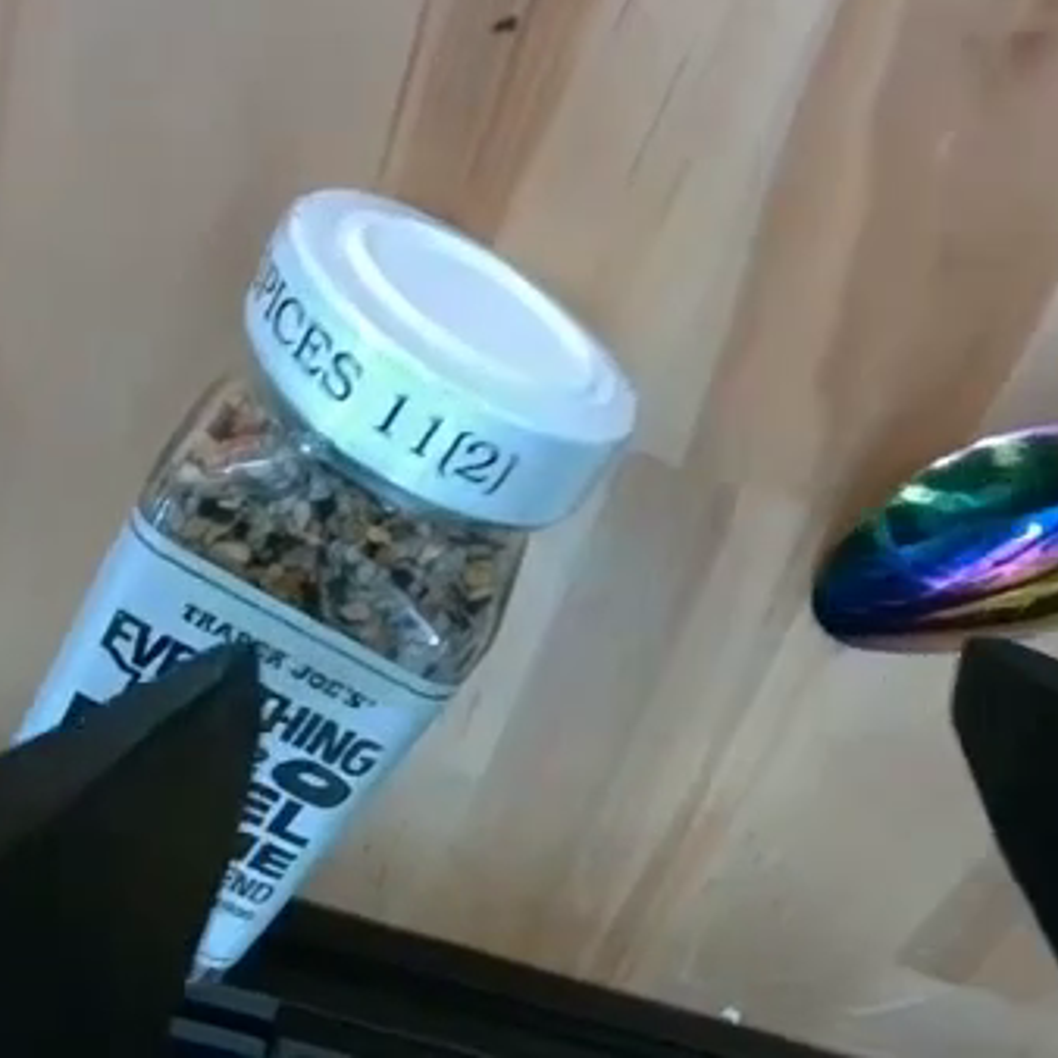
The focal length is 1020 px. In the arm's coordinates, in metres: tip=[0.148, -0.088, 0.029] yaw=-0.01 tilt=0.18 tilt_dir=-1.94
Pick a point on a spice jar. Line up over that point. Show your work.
Spice jar: at (417, 433)
Where the gripper would land: (608, 483)
Error right in the image ≈ -0.021 m
Error up in the image ≈ 0.024 m
Image right, in the arm's axes = (cos(yaw), sin(yaw)) = (cos(-0.01), sin(-0.01)) = (1.000, -0.010)
Image up, in the arm's axes = (-sin(yaw), cos(yaw)) = (0.010, 1.000)
Move = error right × image right + error up × image up = -0.021 × (1.000, -0.010) + 0.024 × (0.010, 1.000) = (-0.021, 0.024) m
New position = tip + move = (0.148, -0.088) + (-0.021, 0.024) = (0.127, -0.064) m
Distance to move = √((-0.021)² + 0.024²) = 0.032 m
Lined up before the move (within 0.02 m)? 0.032 ≥ 0.02, so no
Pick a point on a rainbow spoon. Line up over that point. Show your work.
Rainbow spoon: at (1043, 521)
Where the gripper would land: (608, 483)
Error right in the image ≈ 0.055 m
Error up in the image ≈ 0.005 m, after correcting for the viewing angle (in raw pixels, the point is below the landing spot)
Image right, in the arm's axes = (cos(yaw), sin(yaw)) = (cos(-0.01), sin(-0.01)) = (1.000, -0.010)
Image up, in the arm's axes = (-sin(yaw), cos(yaw)) = (0.010, 1.000)
Move = error right × image right + error up × image up = 0.055 × (1.000, -0.010) + 0.005 × (0.010, 1.000) = (0.055, 0.004) m
New position = tip + move = (0.148, -0.088) + (0.055, 0.004) = (0.203, -0.084) m
Distance to move = √(0.055² + 0.004²) = 0.055 m
Lined up before the move (within 0.02 m)? 0.055 ≥ 0.02, so no
